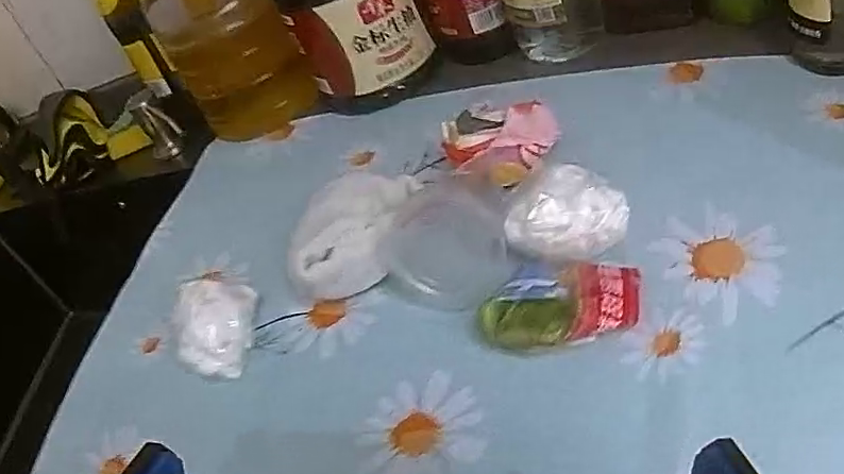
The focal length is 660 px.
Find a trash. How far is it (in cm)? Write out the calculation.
Location: (567, 215)
Edges: (511, 198), (625, 230)
Size in pixels = sqrt((625 - 511)**2 + (230 - 198)**2) = 118 px
Real size ~ 5.5 cm
Depth = focal length * real size / size in pixels = 660 * 5.5 / 118 = 30.8 cm
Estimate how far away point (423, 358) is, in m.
0.309
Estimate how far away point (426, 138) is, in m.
0.424
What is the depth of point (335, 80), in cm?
45.3
